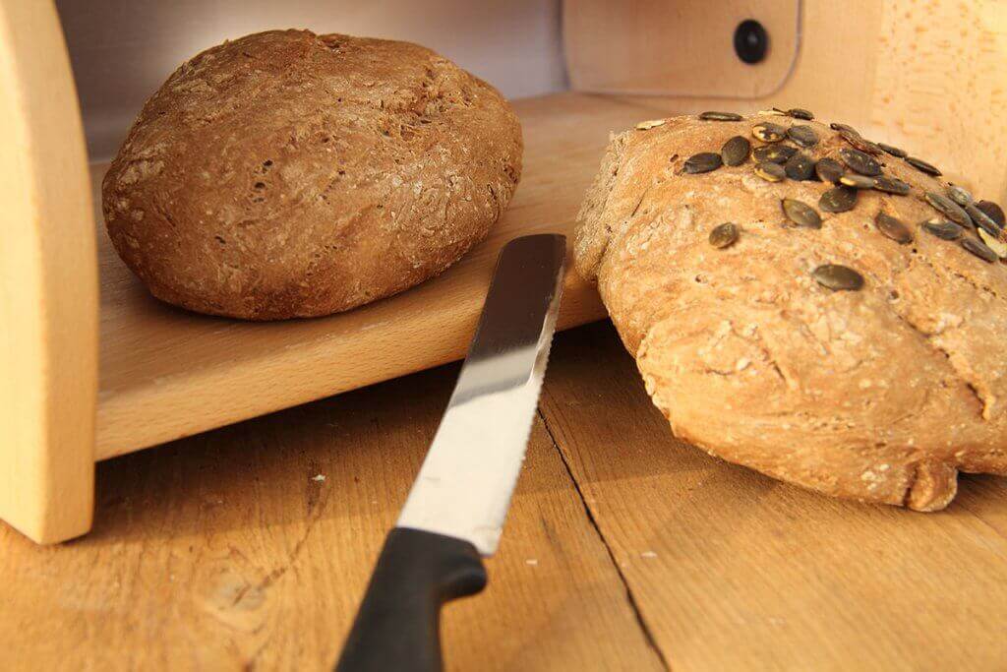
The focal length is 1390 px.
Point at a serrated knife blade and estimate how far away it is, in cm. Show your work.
Position in the image: (492, 401)
Endpoints: (449, 534), (546, 235)
Apparent span = sqrt((546 - 449)^2 + (534 - 235)^2) = 314 px
Actual span: about 12.0 cm
Distance from the camera = focal length * actual span / apparent span = 1390 * 12.0 / 314 = 53.1 cm
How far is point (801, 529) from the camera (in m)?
0.539
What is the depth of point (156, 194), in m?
0.586
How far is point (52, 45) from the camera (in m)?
0.471
